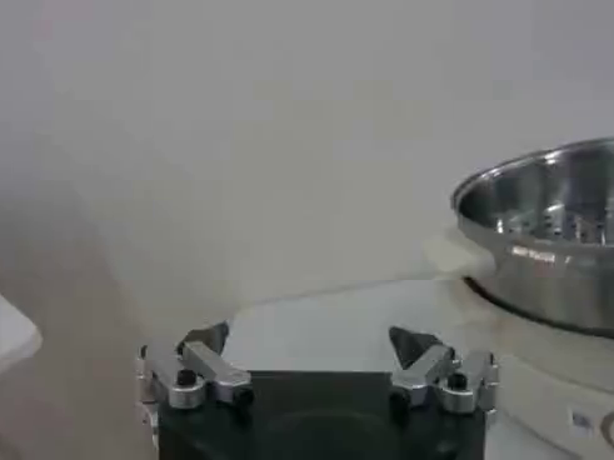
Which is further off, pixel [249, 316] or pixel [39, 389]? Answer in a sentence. In this photo, of pixel [249, 316] and pixel [39, 389], the more distant one is pixel [39, 389].
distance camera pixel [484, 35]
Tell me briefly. The photo places pixel [484, 35] at a depth of 59.2 centimetres.
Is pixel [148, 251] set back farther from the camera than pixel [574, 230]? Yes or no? Yes.
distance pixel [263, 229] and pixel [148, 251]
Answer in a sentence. The vector from pixel [263, 229] to pixel [148, 251] has a length of 23.2 centimetres.
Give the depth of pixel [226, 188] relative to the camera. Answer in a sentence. From the viewpoint of this photo, pixel [226, 188] is 71.7 centimetres away.
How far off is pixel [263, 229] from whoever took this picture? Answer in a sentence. The distance between the camera and pixel [263, 229] comes out to 74.2 centimetres.
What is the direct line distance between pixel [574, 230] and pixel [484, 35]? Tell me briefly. Going straight from pixel [574, 230] to pixel [484, 35] covers 30.6 centimetres.
